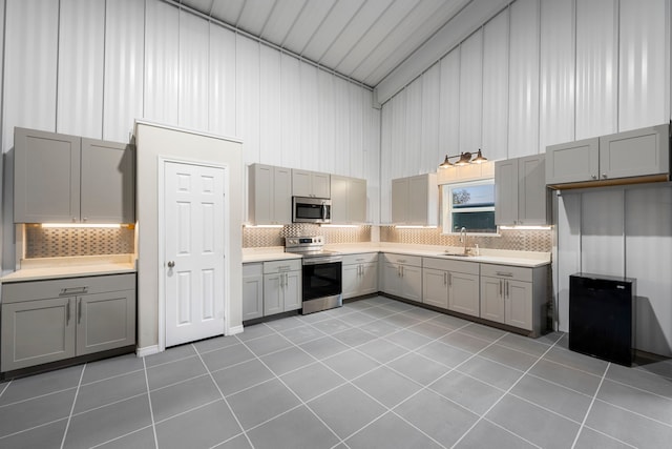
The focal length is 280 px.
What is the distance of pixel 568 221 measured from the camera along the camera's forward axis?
3.72m

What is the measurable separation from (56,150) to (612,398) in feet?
18.8

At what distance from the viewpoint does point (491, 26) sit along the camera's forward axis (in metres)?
4.57

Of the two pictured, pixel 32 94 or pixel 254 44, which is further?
pixel 254 44

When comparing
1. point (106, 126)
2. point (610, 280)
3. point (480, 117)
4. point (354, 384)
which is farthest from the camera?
point (480, 117)

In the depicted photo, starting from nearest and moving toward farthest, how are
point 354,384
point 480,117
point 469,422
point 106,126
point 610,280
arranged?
point 469,422
point 354,384
point 610,280
point 106,126
point 480,117

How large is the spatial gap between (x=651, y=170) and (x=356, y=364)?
350cm

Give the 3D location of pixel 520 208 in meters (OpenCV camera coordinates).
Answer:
(2.60, -0.22, 4.00)

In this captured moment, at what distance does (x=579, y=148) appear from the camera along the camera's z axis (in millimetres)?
3273

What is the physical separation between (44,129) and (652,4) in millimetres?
7001

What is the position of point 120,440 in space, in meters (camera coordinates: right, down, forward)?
(-1.43, 1.43, 1.88)

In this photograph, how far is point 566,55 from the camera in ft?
12.4

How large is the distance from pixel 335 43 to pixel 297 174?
8.33ft

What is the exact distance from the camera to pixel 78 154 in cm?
310

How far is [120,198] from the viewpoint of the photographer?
10.9 feet

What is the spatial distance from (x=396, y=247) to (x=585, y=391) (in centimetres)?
391

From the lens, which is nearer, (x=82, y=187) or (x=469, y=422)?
(x=469, y=422)

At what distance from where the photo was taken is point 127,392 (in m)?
2.43

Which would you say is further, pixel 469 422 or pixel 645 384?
pixel 645 384

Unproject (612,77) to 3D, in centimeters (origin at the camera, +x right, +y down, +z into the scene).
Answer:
(330, -175, 338)

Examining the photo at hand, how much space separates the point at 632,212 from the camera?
10.7 feet

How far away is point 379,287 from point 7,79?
5.92 meters

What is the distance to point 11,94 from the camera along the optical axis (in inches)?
123
